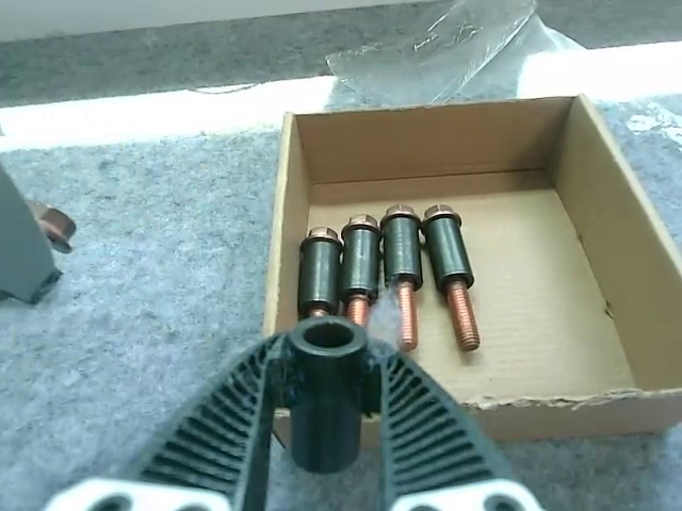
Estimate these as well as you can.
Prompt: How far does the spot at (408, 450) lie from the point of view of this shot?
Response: 3.4 in, roughly.

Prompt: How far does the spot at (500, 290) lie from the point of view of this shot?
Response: 9.1 in, roughly.

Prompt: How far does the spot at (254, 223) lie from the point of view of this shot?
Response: 10.5 in, roughly.

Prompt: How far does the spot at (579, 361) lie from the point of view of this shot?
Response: 8.2 in, roughly.

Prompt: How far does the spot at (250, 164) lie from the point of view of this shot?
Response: 11.7 in, roughly.

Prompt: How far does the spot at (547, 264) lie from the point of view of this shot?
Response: 9.4 in, roughly.

